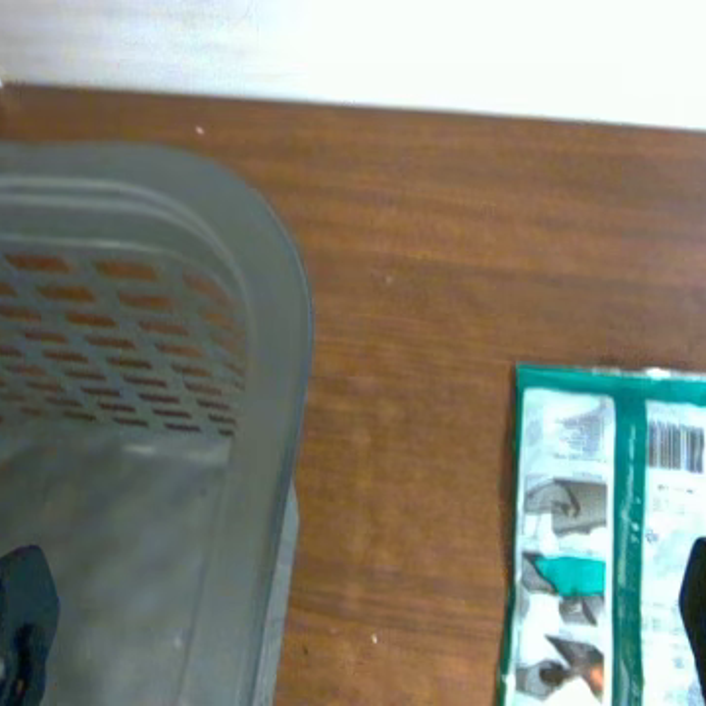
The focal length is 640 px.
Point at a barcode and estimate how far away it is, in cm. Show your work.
Location: (677, 442)
Opposite edges: (648, 448), (703, 448)
Apparent size = 703 - 648 = 55 px
Physical size ≈ 3.5 cm
Depth = focal length * physical size / apparent size = 640 * 3.5 / 55 = 40.7 cm
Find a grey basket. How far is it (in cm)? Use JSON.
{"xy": [28, 304], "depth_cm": 27.3}
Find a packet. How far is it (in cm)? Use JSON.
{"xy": [620, 432], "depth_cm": 42.4}
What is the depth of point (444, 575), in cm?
41.6
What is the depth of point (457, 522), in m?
0.428
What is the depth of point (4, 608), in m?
0.082
